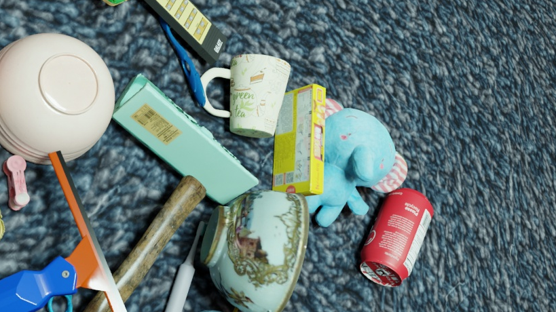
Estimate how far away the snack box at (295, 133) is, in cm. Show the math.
Edges: (307, 85), (304, 195)
True span ≈ 15.3 cm
Apparent span = √((307 - 304)² + (195 - 85)²) = 110 px
Focal length ≈ 620 px
Depth = focal length × true span / apparent span = 620 × 15.3 / 110 = 86.2 cm
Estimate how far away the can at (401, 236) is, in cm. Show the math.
Edges: (415, 190), (377, 283)
True span ≈ 15.3 cm
Apparent span = √((415 - 377)² + (283 - 190)²) = 100 px
Depth = focal length × true span / apparent span = 620 × 15.3 / 100 = 94.9 cm
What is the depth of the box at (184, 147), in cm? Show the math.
Edges: (122, 92), (242, 193)
True span ≈ 19.0 cm
Apparent span = √((242 - 122)² + (193 - 92)²) = 157 px
Depth = focal length × true span / apparent span = 620 × 19.0 / 157 = 75.0 cm
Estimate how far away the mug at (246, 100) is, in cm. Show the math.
Edges: (200, 77), (289, 77)
True span ≈ 11.8 cm
Apparent span = 289 - 200 = 89 px
Depth = focal length × true span / apparent span = 620 × 11.8 / 89 = 82.2 cm
